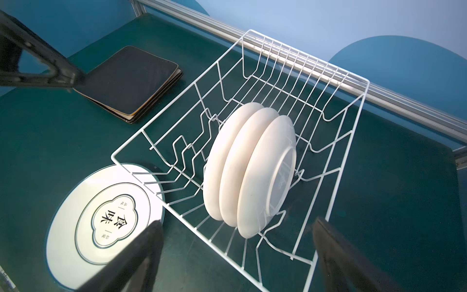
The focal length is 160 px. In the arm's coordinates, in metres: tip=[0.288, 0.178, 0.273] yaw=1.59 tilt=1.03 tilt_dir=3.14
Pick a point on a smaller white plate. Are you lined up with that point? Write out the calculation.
Smaller white plate: at (234, 123)
Where the gripper would land if it went straight down: (227, 238)
Offset right in the image ≈ 0.004 m
Offset up in the image ≈ 0.126 m
Image right, in the arm's axes = (cos(yaw), sin(yaw)) = (cos(1.59), sin(1.59)) = (-0.019, 1.000)
Image up, in the arm's axes = (-sin(yaw), cos(yaw)) = (-1.000, -0.019)
Move = offset right × image right + offset up × image up = 0.004 × (-0.019, 1.000) + 0.126 × (-1.000, -0.019) = (-0.126, 0.002) m
New position = tip + move = (0.288, 0.178) + (-0.126, 0.002) = (0.162, 0.180) m
Distance to move = √((-0.126)² + 0.002²) = 0.126 m
Lined up (within 0.02 m)? 0.126 ≥ 0.02, so no
